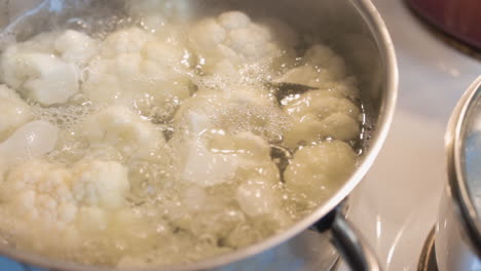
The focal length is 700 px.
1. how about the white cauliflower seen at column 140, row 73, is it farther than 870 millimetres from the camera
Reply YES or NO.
NO
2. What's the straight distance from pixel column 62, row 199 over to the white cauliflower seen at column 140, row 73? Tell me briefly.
They're about 94 millimetres apart.
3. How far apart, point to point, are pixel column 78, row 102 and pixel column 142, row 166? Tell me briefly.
It's about 60 millimetres.
